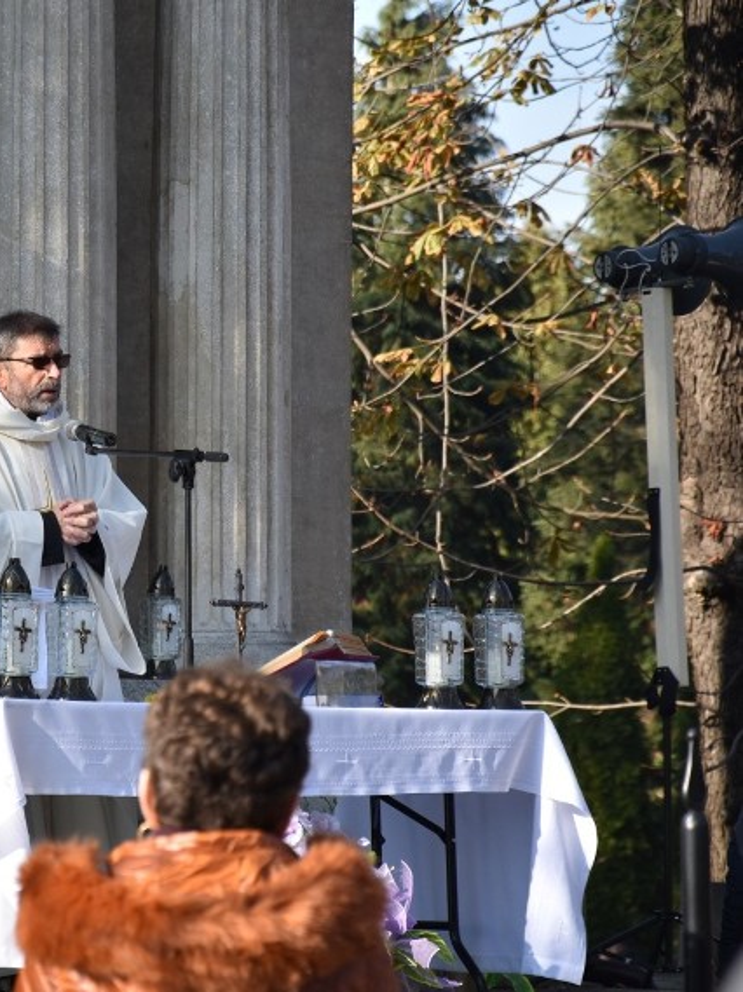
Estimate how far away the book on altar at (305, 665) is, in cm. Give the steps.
Opposite edges: (272, 677), (359, 637)
Physical size across the line of sight ~ 31.0 cm
Size in the image = sqrt((359 - 272)**2 + (677 - 637)**2) = 96 px
Focal length ~ 4310 px
Depth = focal length * physical size / size in the image = 4310 * 31.0 / 96 = 1391.8 cm
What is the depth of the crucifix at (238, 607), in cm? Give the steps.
Opposite edges: (240, 568), (241, 659)
Physical size across the line of sight ~ 34.3 cm
Size in the image = sqrt((241 - 240)**2 + (659 - 568)**2) = 91 px
Depth = focal length * physical size / size in the image = 4310 * 34.3 / 91 = 1624.5 cm
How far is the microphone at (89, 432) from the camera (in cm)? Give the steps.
Opposite edges: (68, 428), (117, 445)
Physical size across the line of sight ~ 16.8 cm
Size in the image = sqrt((117 - 68)**2 + (445 - 428)**2) = 52 px
Depth = focal length * physical size / size in the image = 4310 * 16.8 / 52 = 1392.5 cm
